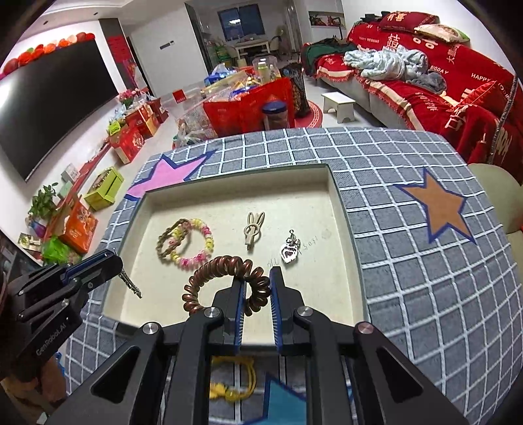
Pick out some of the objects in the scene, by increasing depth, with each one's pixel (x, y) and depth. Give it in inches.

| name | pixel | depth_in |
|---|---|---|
| yellow hair tie | [217, 390] | 5.4 |
| silver heart pendant | [289, 253] | 8.4 |
| white shallow tray | [306, 200] | 10.2 |
| colorful beaded bracelet | [178, 233] | 10.2 |
| brown braided bracelet | [166, 235] | 10.5 |
| red bag | [244, 115] | 24.2 |
| clear jar | [275, 113] | 24.3 |
| white stool | [343, 104] | 50.2 |

